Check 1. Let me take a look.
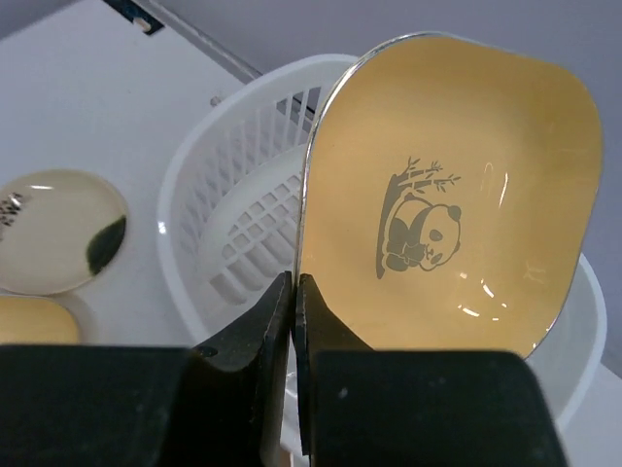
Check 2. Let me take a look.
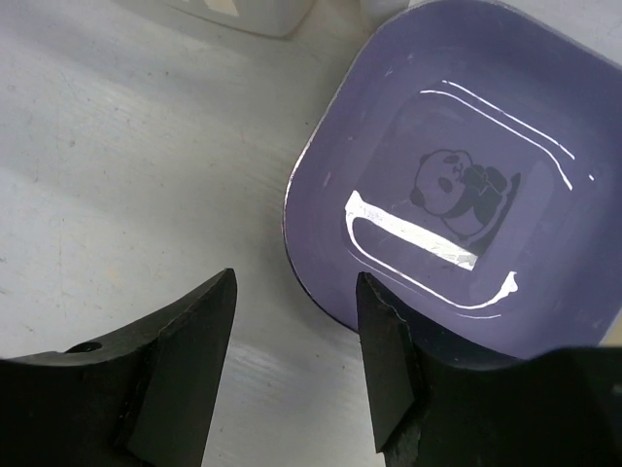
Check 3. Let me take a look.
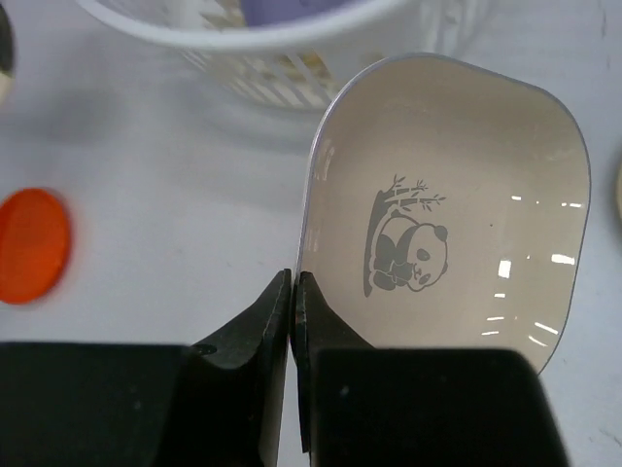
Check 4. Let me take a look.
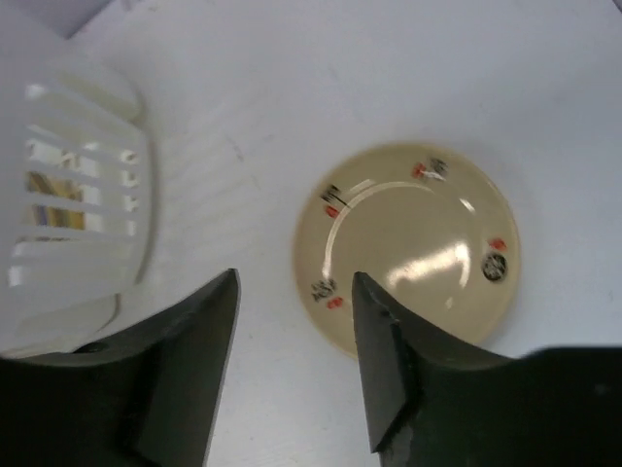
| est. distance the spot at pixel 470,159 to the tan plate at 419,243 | 7 cm |
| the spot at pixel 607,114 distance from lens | 24 cm |
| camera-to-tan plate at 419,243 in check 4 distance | 27 cm |
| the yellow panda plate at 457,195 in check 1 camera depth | 20 cm |
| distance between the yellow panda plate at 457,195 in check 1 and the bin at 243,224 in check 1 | 32 cm |
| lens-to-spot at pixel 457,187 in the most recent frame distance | 27 cm |
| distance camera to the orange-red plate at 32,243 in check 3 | 49 cm |
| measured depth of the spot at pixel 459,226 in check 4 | 26 cm |
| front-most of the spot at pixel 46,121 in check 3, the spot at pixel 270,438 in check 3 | The spot at pixel 270,438 in check 3 |
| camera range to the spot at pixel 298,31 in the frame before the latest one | 23 cm |
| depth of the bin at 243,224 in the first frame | 48 cm |
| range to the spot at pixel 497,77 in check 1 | 18 cm |
